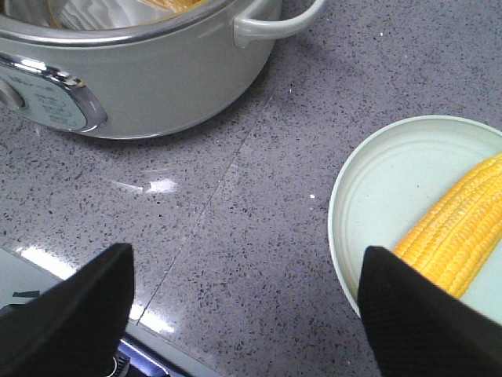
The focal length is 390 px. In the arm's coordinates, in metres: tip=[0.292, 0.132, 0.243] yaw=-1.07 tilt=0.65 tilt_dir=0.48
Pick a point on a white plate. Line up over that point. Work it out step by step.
White plate: at (403, 168)
Spot straight below the gripper: (239, 284)
Gap right in the image ≈ 0.133 m
Gap up in the image ≈ 0.095 m
Image right, in the arm's axes = (cos(yaw), sin(yaw)) = (cos(-1.07), sin(-1.07)) = (0.480, -0.877)
Image up, in the arm's axes = (-sin(yaw), cos(yaw)) = (0.877, 0.480)
Move = gap right × image right + gap up × image up = 0.133 × (0.480, -0.877) + 0.095 × (0.877, 0.480) = (0.147, -0.071) m
New position = tip + move = (0.292, 0.132) + (0.147, -0.071) = (0.439, 0.061) m
Distance to move = √(0.147² + (-0.071)²) = 0.163 m
Lined up already (within 0.02 m)? 0.163 ≥ 0.02, so no
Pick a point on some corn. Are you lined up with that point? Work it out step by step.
Corn: at (452, 241)
Spot straight below the gripper: (239, 284)
Gap right in the image ≈ 0.144 m
Gap up in the image ≈ 0.030 m
Image right, in the arm's axes = (cos(yaw), sin(yaw)) = (cos(-1.07), sin(-1.07)) = (0.480, -0.877)
Image up, in the arm's axes = (-sin(yaw), cos(yaw)) = (0.877, 0.480)
Move = gap right × image right + gap up × image up = 0.144 × (0.480, -0.877) + 0.030 × (0.877, 0.480) = (0.095, -0.112) m
New position = tip + move = (0.292, 0.132) + (0.095, -0.112) = (0.387, 0.020) m
Distance to move = √(0.095² + (-0.112)²) = 0.147 m
Lined up (within 0.02 m)? 0.147 ≥ 0.02, so no
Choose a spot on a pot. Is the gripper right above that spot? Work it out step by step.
Pot: at (150, 74)
Spot straight below the gripper: (239, 284)
Gap right in the image ≈ -0.056 m
Gap up in the image ≈ 0.114 m
Image right, in the arm's axes = (cos(yaw), sin(yaw)) = (cos(-1.07), sin(-1.07)) = (0.480, -0.877)
Image up, in the arm's axes = (-sin(yaw), cos(yaw)) = (0.877, 0.480)
Move = gap right × image right + gap up × image up = -0.056 × (0.480, -0.877) + 0.114 × (0.877, 0.480) = (0.073, 0.104) m
New position = tip + move = (0.292, 0.132) + (0.073, 0.104) = (0.365, 0.236) m
Distance to move = √(0.073² + 0.104²) = 0.127 m
Lined up (within 0.02 m)? 0.127 ≥ 0.02, so no
